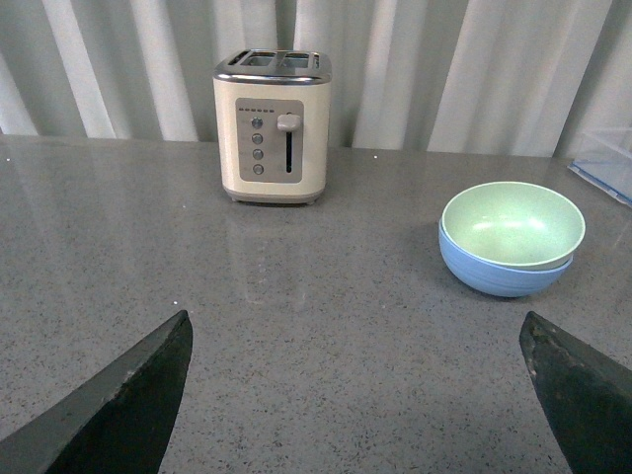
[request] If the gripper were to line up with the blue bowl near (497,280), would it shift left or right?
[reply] Going by the photo, right.
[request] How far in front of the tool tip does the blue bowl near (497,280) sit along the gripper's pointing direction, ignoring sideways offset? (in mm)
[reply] 227 mm forward.
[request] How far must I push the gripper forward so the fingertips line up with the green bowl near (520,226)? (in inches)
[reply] 12.7 in along the approach axis.
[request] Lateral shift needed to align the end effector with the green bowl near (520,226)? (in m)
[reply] About 0.228 m to the right.
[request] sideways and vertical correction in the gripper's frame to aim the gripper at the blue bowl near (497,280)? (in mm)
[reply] You'd move 164 mm to the right and 148 mm down.
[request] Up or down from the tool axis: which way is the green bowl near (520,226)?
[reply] Go down.
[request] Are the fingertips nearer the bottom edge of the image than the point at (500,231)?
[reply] Yes.
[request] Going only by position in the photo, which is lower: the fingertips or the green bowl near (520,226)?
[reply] In the photo, the fingertips appear lower than the green bowl near (520,226).
